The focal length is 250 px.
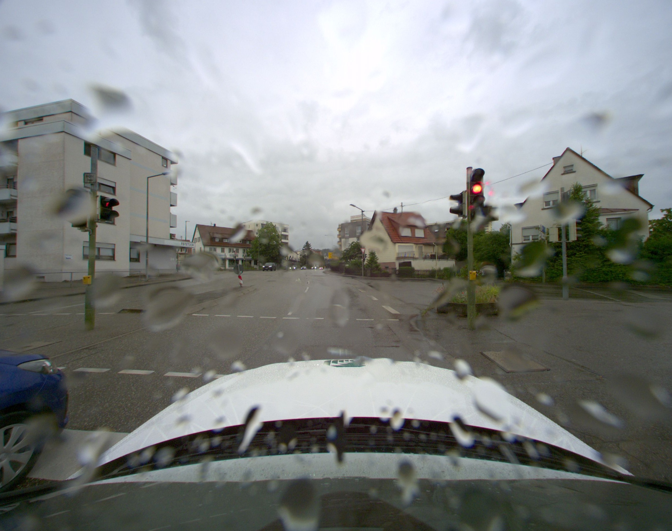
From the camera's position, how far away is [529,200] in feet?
74.6

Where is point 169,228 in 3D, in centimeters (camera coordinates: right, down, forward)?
(-2139, -434, 3139)

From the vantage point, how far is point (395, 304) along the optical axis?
32.3ft

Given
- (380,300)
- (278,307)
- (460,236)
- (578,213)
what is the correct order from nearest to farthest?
(278,307)
(380,300)
(578,213)
(460,236)

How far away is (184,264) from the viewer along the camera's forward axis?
221ft

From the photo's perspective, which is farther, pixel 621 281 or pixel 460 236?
pixel 460 236

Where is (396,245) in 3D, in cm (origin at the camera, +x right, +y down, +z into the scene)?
(727, -236, 3266)

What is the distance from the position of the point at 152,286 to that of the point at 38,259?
12659mm

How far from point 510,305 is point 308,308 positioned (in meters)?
6.26

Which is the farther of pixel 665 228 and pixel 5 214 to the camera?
pixel 665 228

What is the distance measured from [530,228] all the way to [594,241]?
5.20m

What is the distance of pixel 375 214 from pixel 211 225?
5923cm

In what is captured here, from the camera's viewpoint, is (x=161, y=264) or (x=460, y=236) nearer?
(x=161, y=264)

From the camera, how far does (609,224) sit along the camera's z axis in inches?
718

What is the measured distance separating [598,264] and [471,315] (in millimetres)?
19313

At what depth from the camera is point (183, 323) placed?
6.54 metres

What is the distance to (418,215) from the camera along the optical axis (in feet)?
129

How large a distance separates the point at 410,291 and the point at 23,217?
103ft

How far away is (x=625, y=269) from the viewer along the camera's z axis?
1670cm

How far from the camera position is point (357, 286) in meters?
17.4

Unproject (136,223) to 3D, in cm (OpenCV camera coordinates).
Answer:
(-2214, -436, 2726)

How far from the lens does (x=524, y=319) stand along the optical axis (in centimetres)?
614

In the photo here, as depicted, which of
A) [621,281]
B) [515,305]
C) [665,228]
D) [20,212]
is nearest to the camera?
[515,305]
